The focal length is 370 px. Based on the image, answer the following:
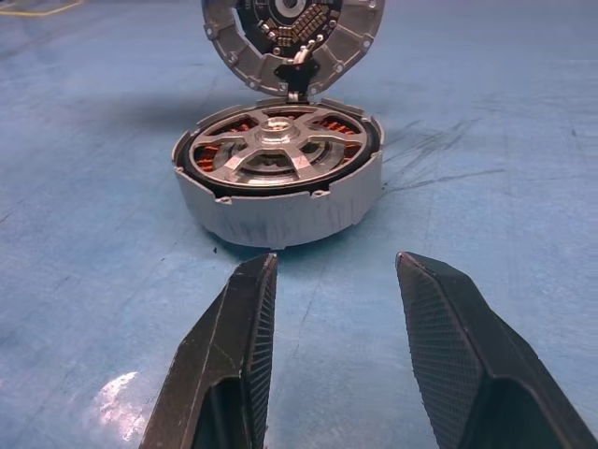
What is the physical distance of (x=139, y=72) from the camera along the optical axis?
333 millimetres

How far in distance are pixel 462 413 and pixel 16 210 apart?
22.7 cm

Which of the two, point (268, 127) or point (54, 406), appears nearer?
point (54, 406)

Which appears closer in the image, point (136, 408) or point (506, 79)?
point (136, 408)

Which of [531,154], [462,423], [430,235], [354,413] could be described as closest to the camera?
[462,423]

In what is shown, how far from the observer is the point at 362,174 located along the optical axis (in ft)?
0.464

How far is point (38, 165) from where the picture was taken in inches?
9.06

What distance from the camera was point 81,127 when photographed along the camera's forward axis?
262 millimetres

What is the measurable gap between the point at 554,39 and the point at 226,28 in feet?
0.976

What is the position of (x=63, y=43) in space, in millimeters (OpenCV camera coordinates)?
(-272, -214, 429)

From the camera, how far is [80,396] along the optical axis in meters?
0.119

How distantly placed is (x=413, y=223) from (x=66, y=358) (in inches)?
5.82

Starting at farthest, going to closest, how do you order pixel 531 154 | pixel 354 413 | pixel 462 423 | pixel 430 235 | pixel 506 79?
pixel 506 79
pixel 531 154
pixel 430 235
pixel 354 413
pixel 462 423

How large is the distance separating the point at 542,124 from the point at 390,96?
97 mm

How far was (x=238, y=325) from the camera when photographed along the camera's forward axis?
68 millimetres

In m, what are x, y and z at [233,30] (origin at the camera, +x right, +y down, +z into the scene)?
(-0.032, -0.102, 0.192)

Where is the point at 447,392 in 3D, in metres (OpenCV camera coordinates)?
(0.029, 0.032, 0.070)

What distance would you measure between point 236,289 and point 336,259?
82mm

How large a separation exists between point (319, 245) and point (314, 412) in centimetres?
7.0

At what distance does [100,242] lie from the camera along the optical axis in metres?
0.173

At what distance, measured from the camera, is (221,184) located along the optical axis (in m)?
0.146

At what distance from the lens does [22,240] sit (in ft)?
0.583

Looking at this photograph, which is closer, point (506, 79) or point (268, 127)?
point (268, 127)
